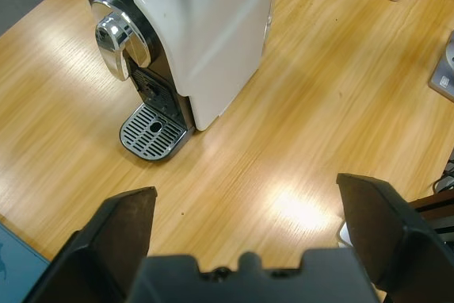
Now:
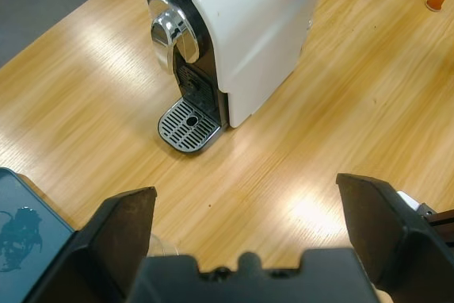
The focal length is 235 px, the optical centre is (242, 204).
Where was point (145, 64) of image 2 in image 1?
[102, 69]
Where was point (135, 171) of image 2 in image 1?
[99, 184]
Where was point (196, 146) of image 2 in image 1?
[162, 153]
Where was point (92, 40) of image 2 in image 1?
[46, 46]
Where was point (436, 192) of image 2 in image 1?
[404, 181]
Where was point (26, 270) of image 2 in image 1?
out of view
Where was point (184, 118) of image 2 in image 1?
[147, 124]
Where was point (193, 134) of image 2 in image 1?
[158, 140]
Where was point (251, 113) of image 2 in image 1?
[218, 115]
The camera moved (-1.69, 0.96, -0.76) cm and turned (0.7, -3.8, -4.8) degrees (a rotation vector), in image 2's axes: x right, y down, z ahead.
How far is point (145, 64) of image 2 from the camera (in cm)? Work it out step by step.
Match in image 1: (102, 69)
Lens distortion: small
Corrected for the turn = (102, 69) rotated by (-0.7, 3.8, 4.8) degrees = (134, 67)
Parallax in x = 134 − 145 = -11 px
Pixels from centre = 134 − 242 = -108 px
Depth = (focal length × move right − pixels from centre × move ahead) ÷ parallax = (235 × (-1.69) − (-108) × (-0.76)) ÷ (-11) = (-397.15 − 82.08) ÷ (-11) = -479.23 ÷ (-11) = 43.6 cm
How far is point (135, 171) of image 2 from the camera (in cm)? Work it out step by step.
Match in image 1: (99, 184)
Lens distortion: small
Corrected for the turn = (99, 184) rotated by (-0.7, 3.8, 4.8) degrees = (122, 177)
Parallax in x = 122 − 135 = -13 px
Pixels from centre = 122 − 242 = -120 px
Depth = (focal length × move right − pixels from centre × move ahead) ÷ parallax = (235 × (-1.69) − (-120) × (-0.76)) ÷ (-13) = (-397.15 − 91.2) ÷ (-13) = -488.35 ÷ (-13) = 37.6 cm
